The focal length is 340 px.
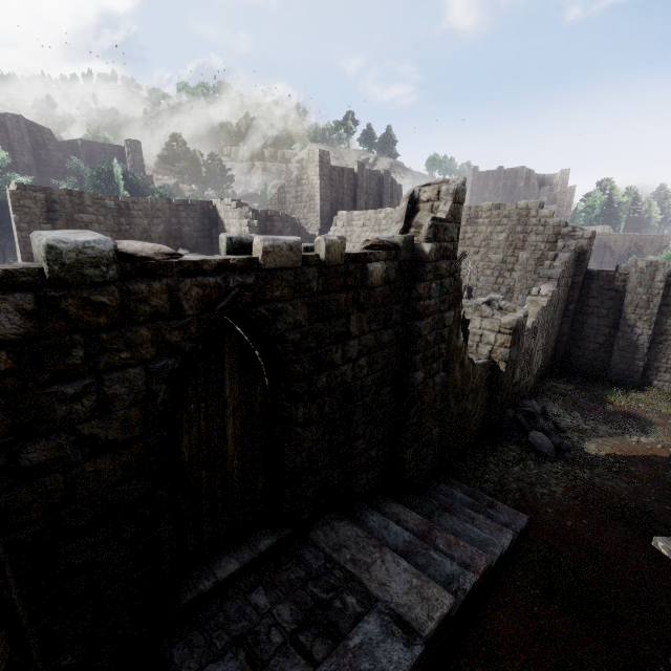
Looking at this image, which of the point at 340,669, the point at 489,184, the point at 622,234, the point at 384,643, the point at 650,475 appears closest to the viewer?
the point at 340,669

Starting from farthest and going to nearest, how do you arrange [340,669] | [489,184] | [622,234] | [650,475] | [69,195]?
[489,184]
[622,234]
[69,195]
[650,475]
[340,669]

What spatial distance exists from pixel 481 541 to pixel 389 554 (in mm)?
2289

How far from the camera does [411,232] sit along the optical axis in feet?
23.6

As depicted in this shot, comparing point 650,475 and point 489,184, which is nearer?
point 650,475

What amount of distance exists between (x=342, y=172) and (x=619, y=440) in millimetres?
28230

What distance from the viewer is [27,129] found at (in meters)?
31.0

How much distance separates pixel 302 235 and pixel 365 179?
955cm

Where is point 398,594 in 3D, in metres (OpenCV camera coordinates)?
(0.91, 3.73, 4.83)

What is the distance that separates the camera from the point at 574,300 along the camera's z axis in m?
17.3

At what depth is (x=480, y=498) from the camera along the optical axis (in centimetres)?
877

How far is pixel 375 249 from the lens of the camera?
5816 mm

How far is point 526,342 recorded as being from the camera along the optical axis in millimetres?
13578

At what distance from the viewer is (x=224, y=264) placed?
3.66 metres

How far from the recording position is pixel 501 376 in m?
11.0

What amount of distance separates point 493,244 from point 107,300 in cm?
2093

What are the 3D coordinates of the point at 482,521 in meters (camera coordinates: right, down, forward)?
(3.22, 4.06, 7.33)

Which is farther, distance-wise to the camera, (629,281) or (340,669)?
(629,281)

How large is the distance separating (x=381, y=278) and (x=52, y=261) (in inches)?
168

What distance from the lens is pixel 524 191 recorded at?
72062mm

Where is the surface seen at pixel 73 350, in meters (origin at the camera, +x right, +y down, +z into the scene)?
(-2.23, 0.13, 2.86)

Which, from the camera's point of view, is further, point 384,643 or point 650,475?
point 650,475

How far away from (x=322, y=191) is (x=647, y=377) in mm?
25564
